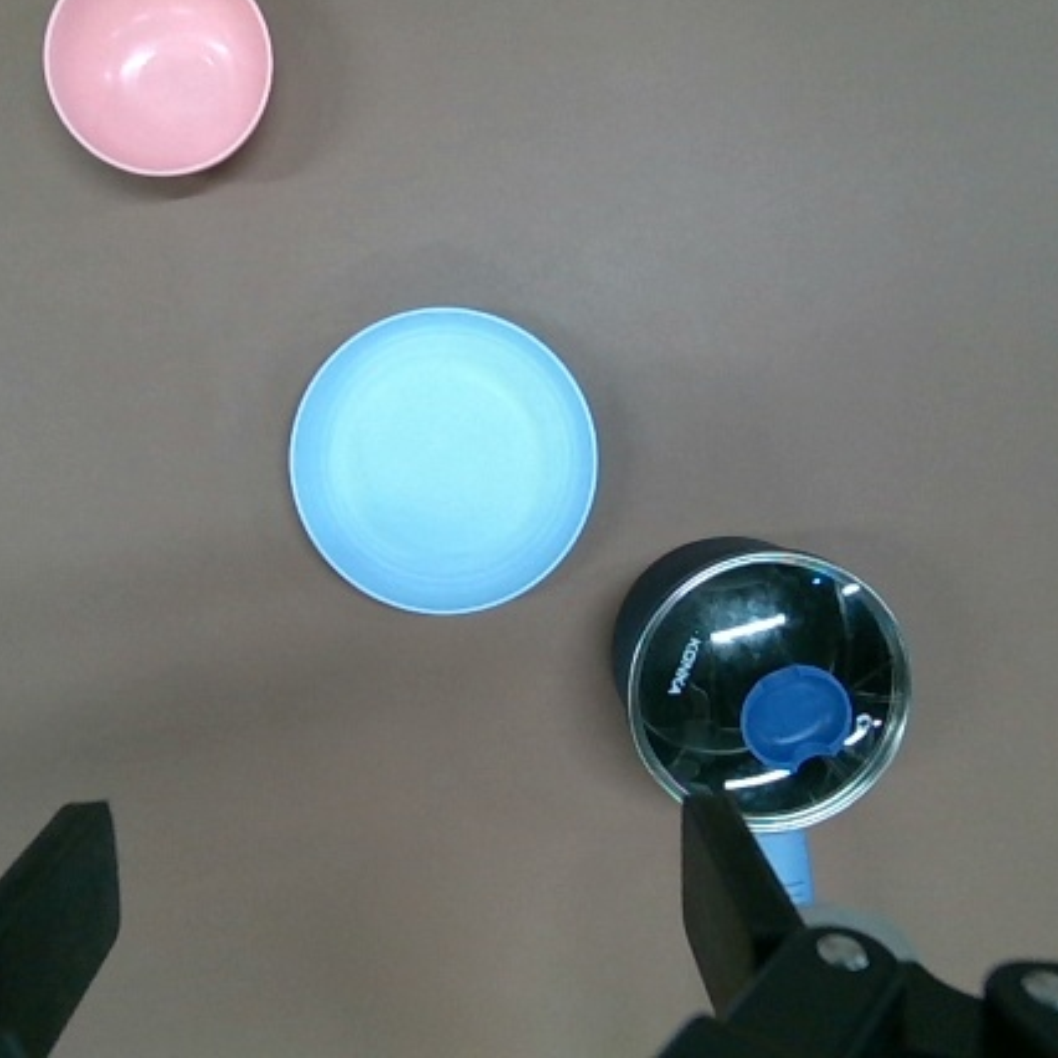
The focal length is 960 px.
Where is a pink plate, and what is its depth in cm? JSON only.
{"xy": [155, 45], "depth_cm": 60.7}
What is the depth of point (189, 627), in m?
0.653
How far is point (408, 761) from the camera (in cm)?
66.3
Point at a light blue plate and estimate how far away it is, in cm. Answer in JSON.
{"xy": [443, 435], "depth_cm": 64.3}
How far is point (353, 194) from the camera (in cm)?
63.1
